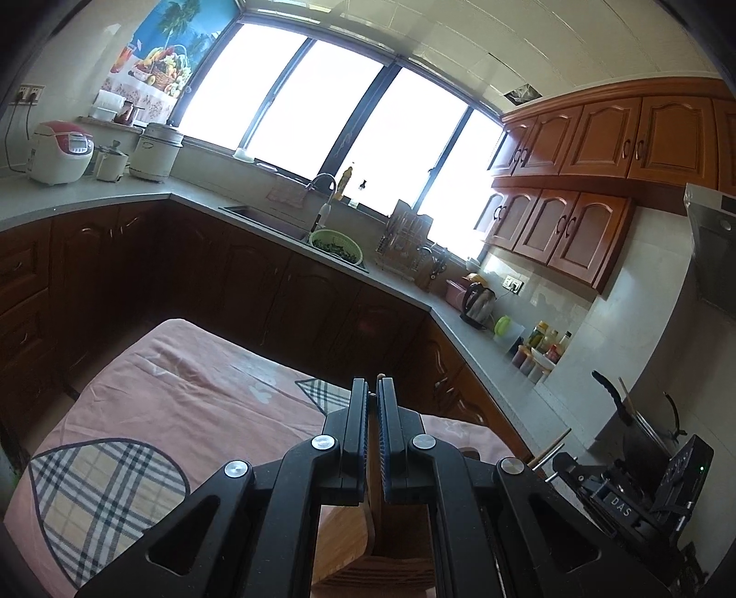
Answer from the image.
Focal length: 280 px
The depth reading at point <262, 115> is 59.7 inches.
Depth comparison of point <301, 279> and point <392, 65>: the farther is point <392, 65>.
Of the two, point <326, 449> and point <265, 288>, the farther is point <265, 288>.
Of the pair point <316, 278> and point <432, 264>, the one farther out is point <432, 264>.
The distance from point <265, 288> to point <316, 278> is 8.2 inches.
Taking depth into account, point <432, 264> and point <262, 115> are 57.3 inches apart.
